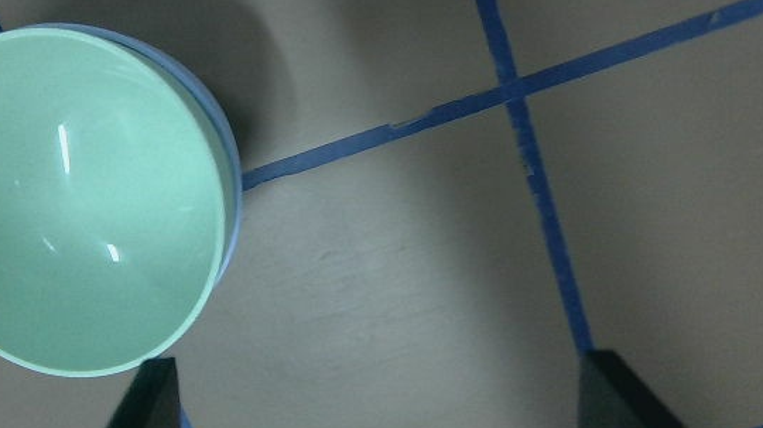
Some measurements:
How far is the pale mint-green glossy round bowl near 67,177 beyond where the jaws currently end, along the gripper axis?
Answer:
~21.7 centimeters
Determine the lateral and vertical displacement of the end effector required to align it with the pale mint-green glossy round bowl near 67,177 in the gripper's frame.
Answer:
16.1 centimeters to the left, 0.8 centimeters up
